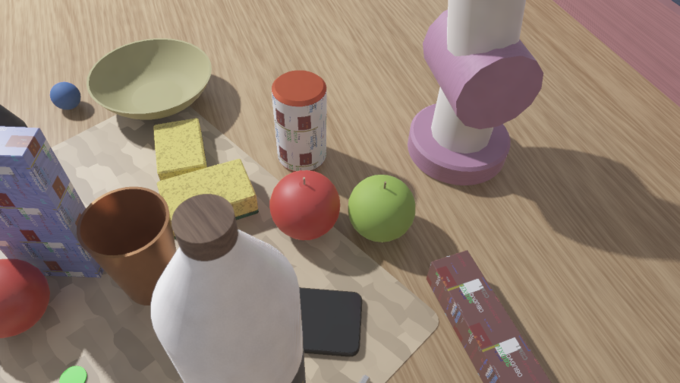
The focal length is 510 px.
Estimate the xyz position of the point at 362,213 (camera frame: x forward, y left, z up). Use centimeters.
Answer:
(57.5, -2.5, -2.4)

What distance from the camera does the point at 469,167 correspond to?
0.655 metres

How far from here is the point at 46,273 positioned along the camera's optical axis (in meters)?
0.574

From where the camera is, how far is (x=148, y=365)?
51.6cm

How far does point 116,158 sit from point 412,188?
399mm

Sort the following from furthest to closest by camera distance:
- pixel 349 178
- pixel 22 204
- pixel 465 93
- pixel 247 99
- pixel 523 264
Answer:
pixel 247 99 > pixel 349 178 > pixel 523 264 > pixel 465 93 > pixel 22 204

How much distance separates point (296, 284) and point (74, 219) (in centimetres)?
31.4

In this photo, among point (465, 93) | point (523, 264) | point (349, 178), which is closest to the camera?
point (465, 93)

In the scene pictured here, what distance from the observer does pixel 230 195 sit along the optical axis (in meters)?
0.614

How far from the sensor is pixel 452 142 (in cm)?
66.1

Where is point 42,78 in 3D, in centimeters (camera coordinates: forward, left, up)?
(79.9, 46.1, 17.5)

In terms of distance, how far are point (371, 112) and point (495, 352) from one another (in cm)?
39.9

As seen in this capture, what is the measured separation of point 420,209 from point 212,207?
0.433 meters

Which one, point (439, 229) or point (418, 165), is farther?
point (418, 165)

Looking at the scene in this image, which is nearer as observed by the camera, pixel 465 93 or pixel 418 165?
pixel 465 93

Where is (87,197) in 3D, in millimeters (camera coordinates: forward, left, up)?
(650, 319, -8)

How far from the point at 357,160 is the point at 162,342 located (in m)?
0.451

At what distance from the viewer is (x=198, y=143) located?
68.0 centimetres

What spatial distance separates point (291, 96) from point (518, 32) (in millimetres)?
260

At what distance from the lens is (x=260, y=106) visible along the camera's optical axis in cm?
77.0

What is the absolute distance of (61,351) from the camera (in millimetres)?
523

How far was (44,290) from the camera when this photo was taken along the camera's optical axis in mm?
521

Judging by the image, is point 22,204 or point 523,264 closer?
point 22,204
